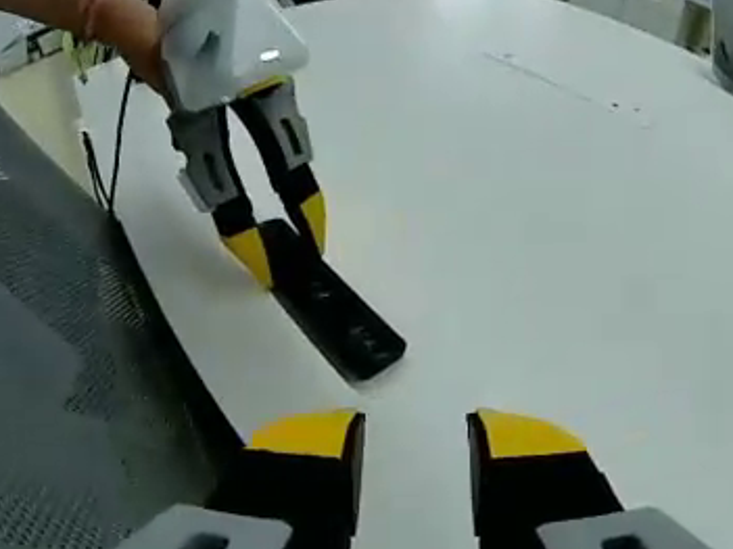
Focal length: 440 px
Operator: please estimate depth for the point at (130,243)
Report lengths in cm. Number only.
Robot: 35.3
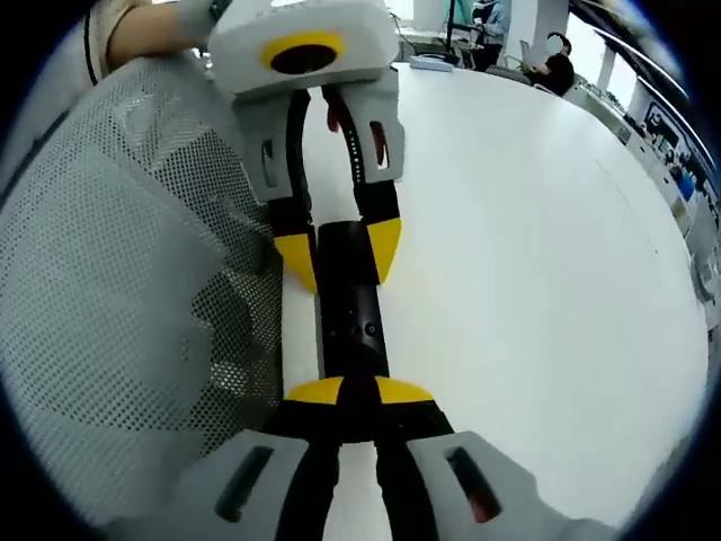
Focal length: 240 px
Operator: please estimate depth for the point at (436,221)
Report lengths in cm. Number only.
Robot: 19.5
